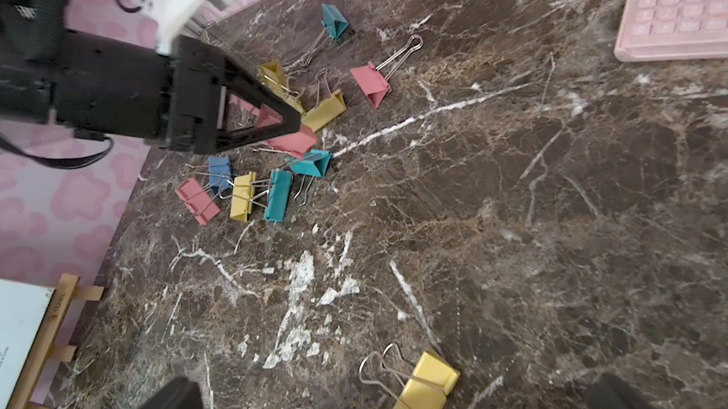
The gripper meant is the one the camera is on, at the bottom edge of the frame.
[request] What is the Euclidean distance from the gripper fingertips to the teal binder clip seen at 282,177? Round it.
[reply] about 36 cm
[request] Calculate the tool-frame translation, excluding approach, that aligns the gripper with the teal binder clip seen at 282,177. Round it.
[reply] left: 12 cm, down: 11 cm
